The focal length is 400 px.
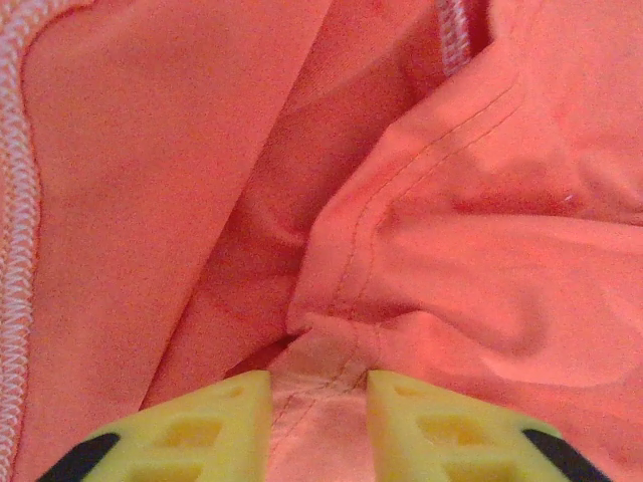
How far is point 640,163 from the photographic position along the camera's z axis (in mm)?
129

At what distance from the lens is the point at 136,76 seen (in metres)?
0.094

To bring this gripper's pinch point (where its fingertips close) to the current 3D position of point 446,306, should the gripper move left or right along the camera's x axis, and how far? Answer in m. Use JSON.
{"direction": "right", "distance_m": 0.038}

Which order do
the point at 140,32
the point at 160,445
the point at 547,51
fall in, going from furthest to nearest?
the point at 547,51 → the point at 140,32 → the point at 160,445

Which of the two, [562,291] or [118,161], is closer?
[118,161]

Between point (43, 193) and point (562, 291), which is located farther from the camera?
point (562, 291)

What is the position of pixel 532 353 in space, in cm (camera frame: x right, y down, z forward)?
(6.9, 3.5, 12.4)

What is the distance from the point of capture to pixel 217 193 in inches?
4.13

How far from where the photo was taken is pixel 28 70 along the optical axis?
86mm

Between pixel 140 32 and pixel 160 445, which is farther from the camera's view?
pixel 140 32

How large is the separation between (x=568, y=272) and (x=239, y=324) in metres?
0.108

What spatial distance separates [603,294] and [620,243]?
1.8 cm

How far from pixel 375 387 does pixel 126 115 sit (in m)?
0.086

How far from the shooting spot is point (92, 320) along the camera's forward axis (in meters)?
0.105

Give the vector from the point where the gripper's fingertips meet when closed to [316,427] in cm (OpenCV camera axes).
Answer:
(0.0, 2.3, 3.0)

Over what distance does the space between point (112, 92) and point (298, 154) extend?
0.158 ft

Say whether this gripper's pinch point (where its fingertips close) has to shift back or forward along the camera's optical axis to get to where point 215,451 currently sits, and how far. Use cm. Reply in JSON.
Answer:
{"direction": "back", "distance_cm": 3.3}

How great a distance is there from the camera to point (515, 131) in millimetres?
109

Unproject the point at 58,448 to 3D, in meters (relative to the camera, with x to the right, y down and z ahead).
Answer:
(-0.071, 0.057, 0.107)

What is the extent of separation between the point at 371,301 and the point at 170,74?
0.257 feet

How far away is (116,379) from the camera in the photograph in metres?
0.109

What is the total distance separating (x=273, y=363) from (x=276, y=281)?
23 millimetres

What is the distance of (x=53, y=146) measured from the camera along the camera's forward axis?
0.304 ft

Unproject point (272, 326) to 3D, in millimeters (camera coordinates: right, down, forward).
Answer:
(-12, 24, 114)

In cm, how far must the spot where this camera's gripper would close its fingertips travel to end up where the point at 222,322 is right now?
3.6

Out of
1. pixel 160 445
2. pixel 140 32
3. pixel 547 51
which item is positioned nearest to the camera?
pixel 160 445

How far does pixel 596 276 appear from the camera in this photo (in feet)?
0.433
